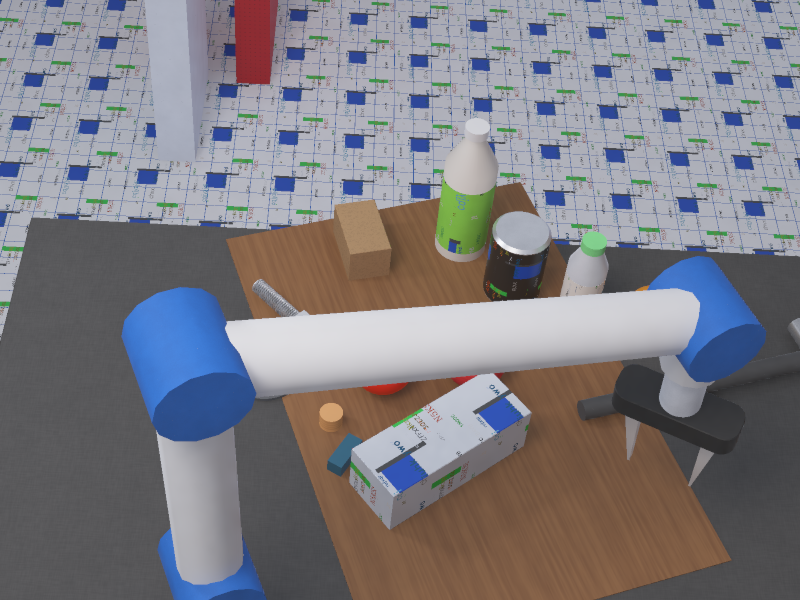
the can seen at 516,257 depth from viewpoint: 5.5 feet.
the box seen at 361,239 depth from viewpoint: 5.7 feet.
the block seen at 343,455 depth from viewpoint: 5.1 feet.
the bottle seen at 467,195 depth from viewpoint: 5.6 feet.
